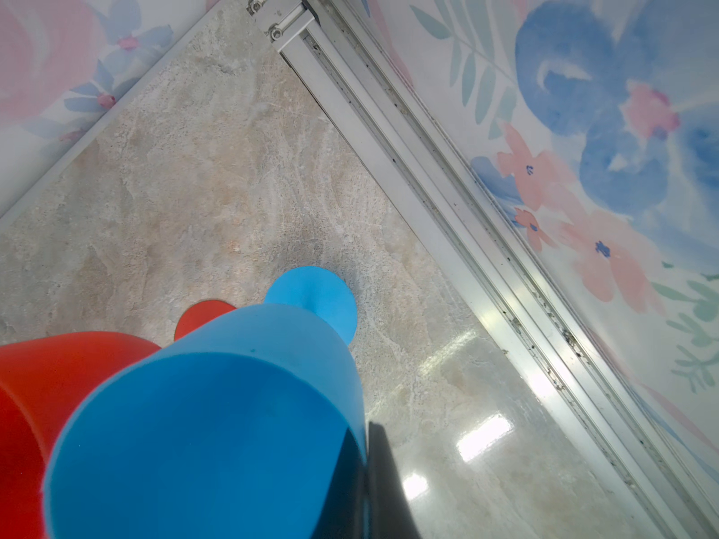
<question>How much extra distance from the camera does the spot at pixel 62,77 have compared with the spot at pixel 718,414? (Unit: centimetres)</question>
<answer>About 5.9 centimetres</answer>
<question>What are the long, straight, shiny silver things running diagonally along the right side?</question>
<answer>They are metal rails.</answer>
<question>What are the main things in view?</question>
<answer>Blue goblet, red goblet, metal rails, floral panels, marbled surface, dark gripper tips</answer>
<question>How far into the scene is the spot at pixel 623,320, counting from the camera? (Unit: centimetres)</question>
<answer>About 22.3 centimetres</answer>
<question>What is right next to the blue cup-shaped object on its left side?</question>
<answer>A red cup-shaped object is next to it on the left.</answer>
